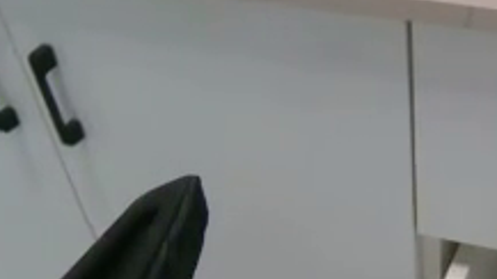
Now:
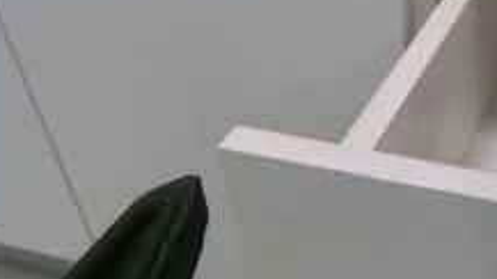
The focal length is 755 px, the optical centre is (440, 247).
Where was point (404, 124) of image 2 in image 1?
out of view
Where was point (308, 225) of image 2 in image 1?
out of view
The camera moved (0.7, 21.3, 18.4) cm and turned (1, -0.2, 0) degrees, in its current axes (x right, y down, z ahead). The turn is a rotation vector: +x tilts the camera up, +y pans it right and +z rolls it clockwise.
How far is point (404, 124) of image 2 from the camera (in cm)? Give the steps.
Same point in image 1: out of view, so can't triangulate
Estimated depth: about 43.9 cm
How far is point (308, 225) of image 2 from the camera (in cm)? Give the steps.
Same point in image 1: out of view, so can't triangulate
Estimated depth: about 33.6 cm
